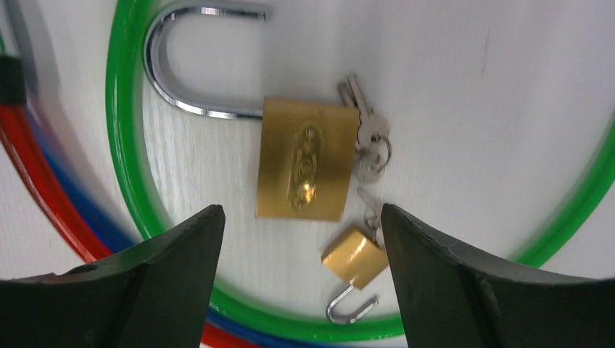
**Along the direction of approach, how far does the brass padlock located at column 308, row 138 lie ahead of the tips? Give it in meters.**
0.040 m

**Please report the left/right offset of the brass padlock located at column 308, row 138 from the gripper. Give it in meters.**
right by 0.003 m

